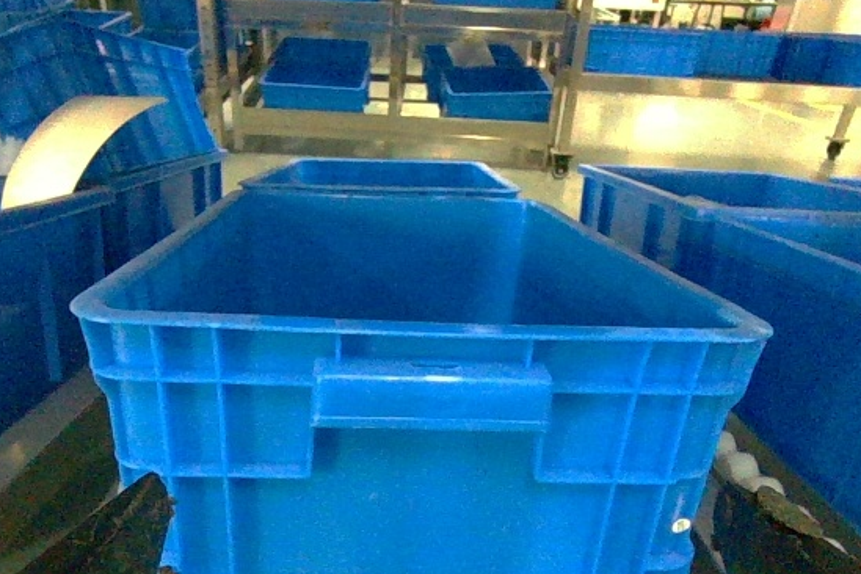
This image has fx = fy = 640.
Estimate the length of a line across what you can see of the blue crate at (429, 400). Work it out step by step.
Physical span ≈ 28.9 cm
Opposite edges: (108, 399), (732, 401)
Span in the image = √((732 - 108)² + (401 - 399)²) = 624 px
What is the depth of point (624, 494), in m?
0.31
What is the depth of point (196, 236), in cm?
44.4
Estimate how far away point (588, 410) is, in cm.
29.2
